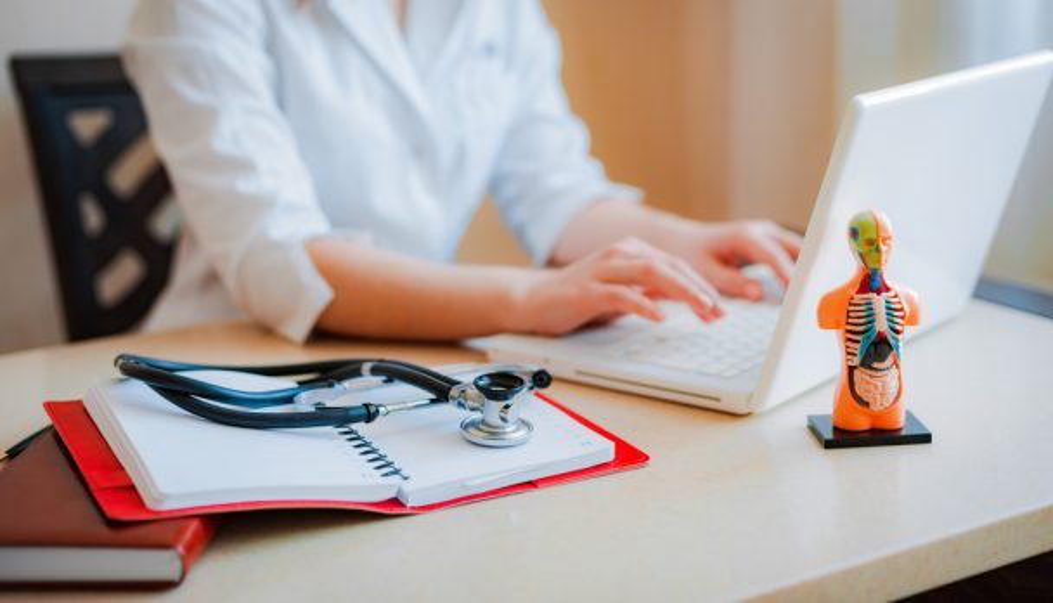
Question: To grasp the orange plastic body model @ column 870, row 331, what opening width is needed?
Answer: Approximately 1.9 inches.

Question: What is the longest measurement of the orange plastic body model @ column 870, row 331?
Answer: It's about 4.3 inches long.

Question: Depth estimate for the book @ column 326, row 454, please.
Answer: The camera is 32.2 inches from the book @ column 326, row 454.

Question: How long is the book @ column 326, row 454 from one end to the other?
Answer: close to 11.1 inches

Question: How far is it from the book @ column 326, row 454 over to the stethoscope tubing @ column 284, row 395?
Answer: The distance is about 2.6 inches.

